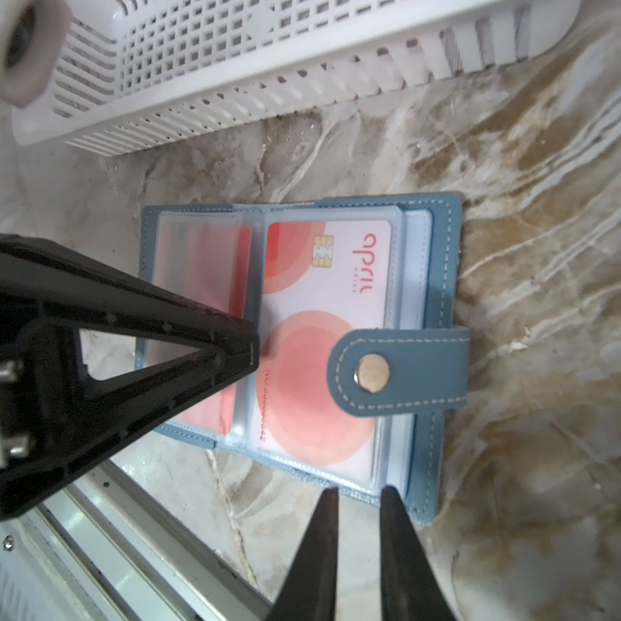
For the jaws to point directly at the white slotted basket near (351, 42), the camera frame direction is up.
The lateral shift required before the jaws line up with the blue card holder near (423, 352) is 1.9cm to the right.
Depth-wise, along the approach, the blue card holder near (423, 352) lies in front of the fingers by 1.8cm.
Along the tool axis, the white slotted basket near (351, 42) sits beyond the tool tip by 4.9cm.
